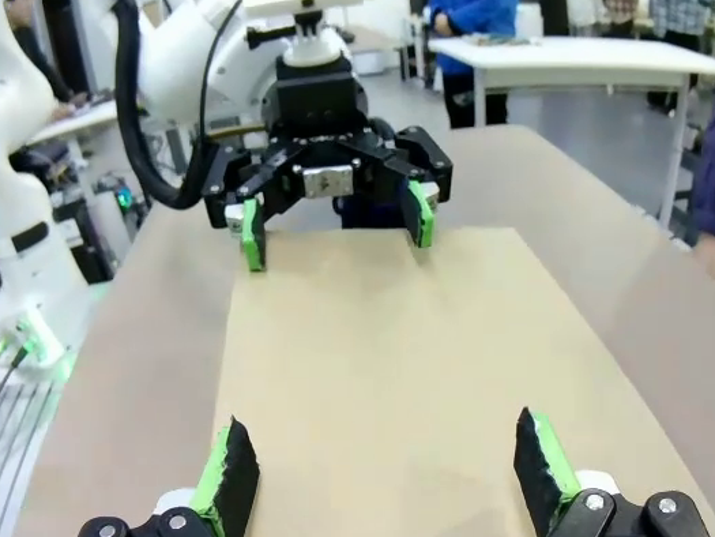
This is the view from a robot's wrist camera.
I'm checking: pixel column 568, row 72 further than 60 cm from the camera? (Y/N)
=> Y.
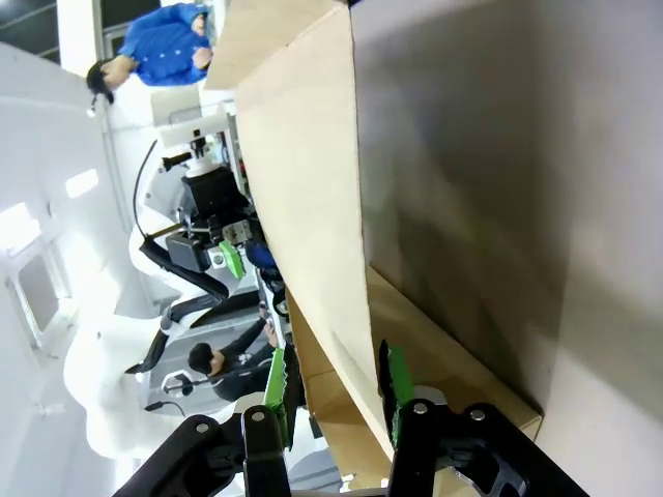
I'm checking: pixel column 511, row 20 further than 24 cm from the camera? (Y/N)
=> N.
